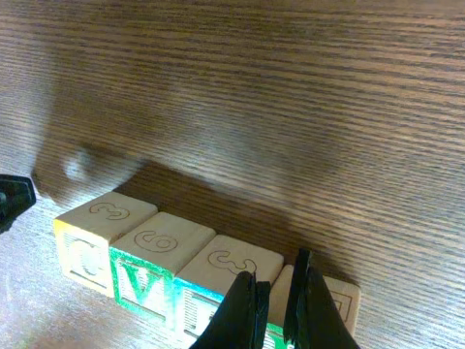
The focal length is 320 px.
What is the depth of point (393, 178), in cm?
9.8
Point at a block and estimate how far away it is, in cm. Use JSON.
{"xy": [98, 222], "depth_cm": 12.6}
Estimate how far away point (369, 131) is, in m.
0.096
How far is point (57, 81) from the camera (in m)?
0.143
